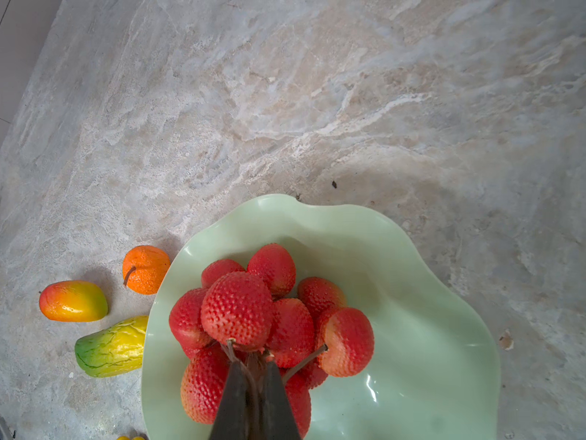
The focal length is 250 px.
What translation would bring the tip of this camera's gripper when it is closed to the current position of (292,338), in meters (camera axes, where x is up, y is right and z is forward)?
(-0.003, 0.013, 0.038)

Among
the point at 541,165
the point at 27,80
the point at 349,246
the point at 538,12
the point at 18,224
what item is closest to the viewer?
the point at 349,246

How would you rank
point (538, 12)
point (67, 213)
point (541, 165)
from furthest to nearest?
point (67, 213) > point (538, 12) > point (541, 165)

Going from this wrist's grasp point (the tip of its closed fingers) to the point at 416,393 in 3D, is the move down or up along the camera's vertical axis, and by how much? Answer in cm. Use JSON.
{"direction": "down", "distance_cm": 4.6}

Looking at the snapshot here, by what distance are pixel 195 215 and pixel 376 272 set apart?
0.194 m

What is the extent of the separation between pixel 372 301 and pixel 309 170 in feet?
0.398

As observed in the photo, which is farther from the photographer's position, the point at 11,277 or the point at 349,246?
the point at 11,277

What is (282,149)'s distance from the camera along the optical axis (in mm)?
252

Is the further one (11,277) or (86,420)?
(11,277)

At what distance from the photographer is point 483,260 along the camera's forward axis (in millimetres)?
193

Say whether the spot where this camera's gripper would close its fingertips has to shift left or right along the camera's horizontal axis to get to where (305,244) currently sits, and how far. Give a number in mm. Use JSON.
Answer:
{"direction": "right", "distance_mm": 22}

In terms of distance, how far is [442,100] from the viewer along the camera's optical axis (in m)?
0.223

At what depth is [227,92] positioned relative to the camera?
0.936 ft

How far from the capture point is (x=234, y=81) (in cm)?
28.5

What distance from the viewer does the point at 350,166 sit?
0.231 meters

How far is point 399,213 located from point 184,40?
332mm

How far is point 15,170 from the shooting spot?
39.1 cm

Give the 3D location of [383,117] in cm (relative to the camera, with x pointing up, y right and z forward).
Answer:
(8.2, 7.7, 23.2)

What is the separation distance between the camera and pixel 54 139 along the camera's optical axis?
0.370 metres

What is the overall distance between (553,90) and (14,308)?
0.659 m

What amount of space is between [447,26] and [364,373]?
0.889 ft

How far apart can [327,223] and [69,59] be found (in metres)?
0.538

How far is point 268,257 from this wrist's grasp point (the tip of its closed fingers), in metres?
0.078

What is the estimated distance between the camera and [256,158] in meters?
0.258

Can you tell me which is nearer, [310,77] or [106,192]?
[310,77]

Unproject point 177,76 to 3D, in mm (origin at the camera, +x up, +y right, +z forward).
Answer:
(173, -151, 313)

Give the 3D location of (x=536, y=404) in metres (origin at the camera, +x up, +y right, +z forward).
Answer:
(-0.109, 0.151, 0.170)
